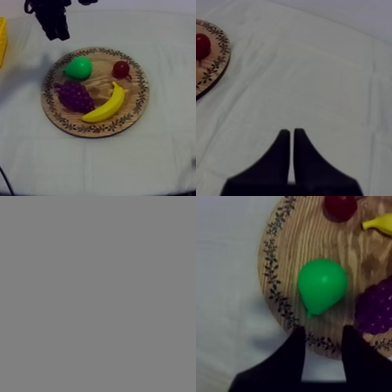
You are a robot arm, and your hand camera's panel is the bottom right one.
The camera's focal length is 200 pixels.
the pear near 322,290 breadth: 6.9 cm
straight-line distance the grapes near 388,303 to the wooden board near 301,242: 16.4 cm
